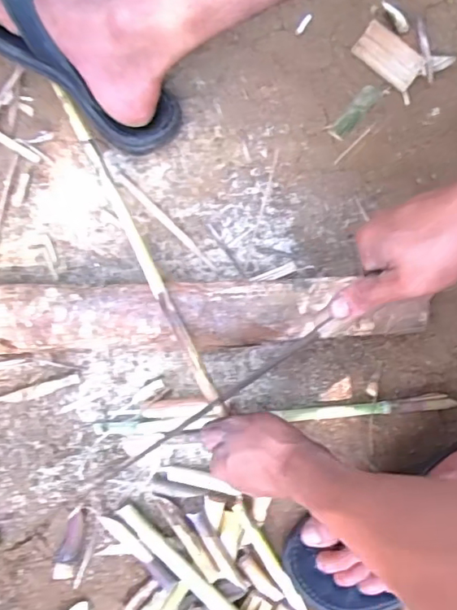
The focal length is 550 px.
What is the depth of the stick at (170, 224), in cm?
58.8
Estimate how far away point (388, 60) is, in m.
0.641
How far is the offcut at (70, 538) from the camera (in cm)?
51.0
